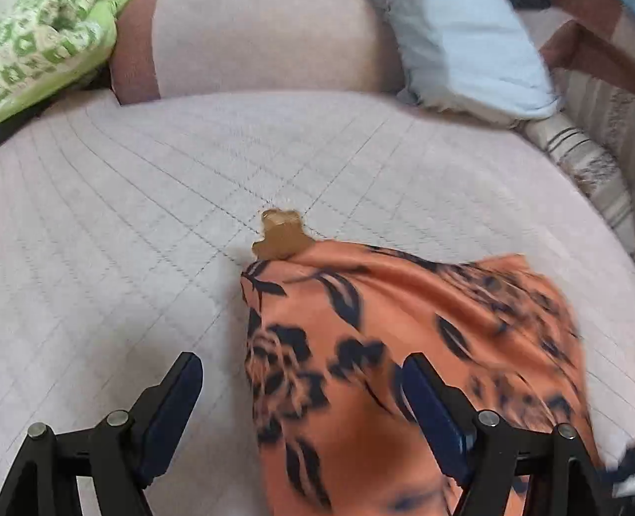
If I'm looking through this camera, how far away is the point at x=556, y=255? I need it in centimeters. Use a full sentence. The image puts the point at x=556, y=255 at a depth of 28.5 centimetres.
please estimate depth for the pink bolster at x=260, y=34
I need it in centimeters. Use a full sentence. The distance between the lens and the pink bolster at x=260, y=34 is 39.0 centimetres.
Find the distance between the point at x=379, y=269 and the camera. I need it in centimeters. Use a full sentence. Relative to the camera, the point at x=379, y=269 sits at a depth of 15.6 centimetres.
